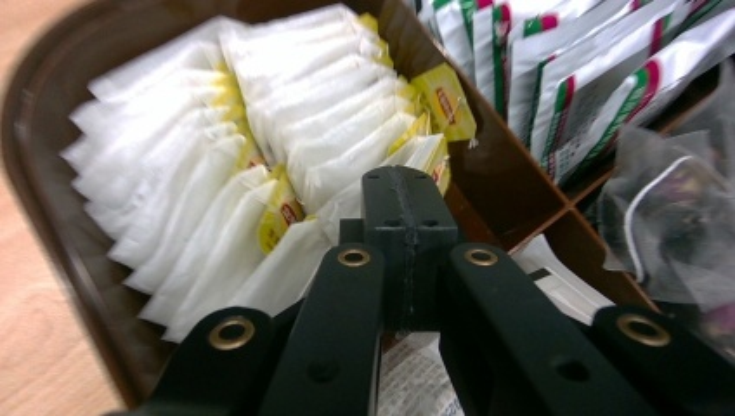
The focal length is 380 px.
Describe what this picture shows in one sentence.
A black robotic gripper is held over a brown compartmented tray filled with rows of white tea bags with yellow tags, white packets with green and red markings, and a clear plastic bag, on a light wooden surface.

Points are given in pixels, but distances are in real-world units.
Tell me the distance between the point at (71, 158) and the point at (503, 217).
approx. 14.6 cm

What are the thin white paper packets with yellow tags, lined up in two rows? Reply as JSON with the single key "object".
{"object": "tea bags"}

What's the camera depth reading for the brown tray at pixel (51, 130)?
approx. 10.7 cm

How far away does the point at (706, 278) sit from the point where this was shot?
approx. 10.2 cm

